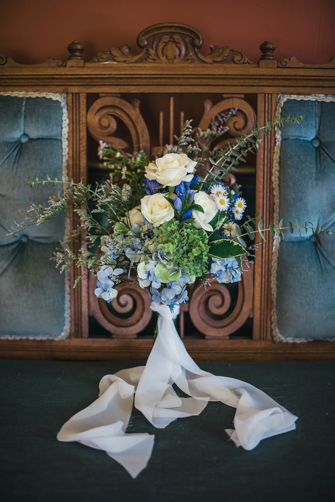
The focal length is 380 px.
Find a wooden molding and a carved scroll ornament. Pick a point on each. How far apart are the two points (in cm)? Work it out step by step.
Wooden molding: at (267, 216), depth ≈ 60.7 cm
Carved scroll ornament: at (171, 48), depth ≈ 58.5 cm
Difference in the image plane ≈ 29.8 cm
Depth difference = 60.7 − 58.5 = 2.2 cm
Total distance = √(difference in the image plane² + depth difference²) = √(29.8² + 2.2²) = 29.9 cm
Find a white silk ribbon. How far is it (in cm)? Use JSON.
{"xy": [167, 402], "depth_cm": 48.7}
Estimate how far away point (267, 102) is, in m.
0.598
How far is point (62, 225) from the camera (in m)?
0.611
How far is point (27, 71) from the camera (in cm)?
59.3
